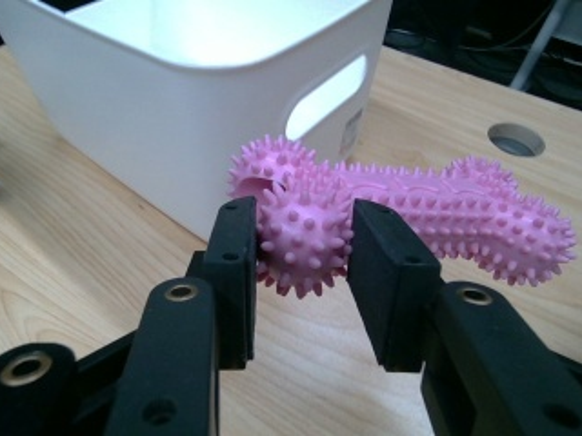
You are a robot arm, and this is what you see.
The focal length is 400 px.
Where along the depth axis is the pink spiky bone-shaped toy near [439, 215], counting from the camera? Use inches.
I'd estimate 5.0 inches.
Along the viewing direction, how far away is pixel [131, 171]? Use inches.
Maybe 10.6 inches.
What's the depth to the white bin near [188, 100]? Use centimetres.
It's about 17.3 centimetres away.
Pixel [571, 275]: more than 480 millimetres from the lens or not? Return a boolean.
false
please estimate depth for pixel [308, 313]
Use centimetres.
25.3 centimetres from the camera.
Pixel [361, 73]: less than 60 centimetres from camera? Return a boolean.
true
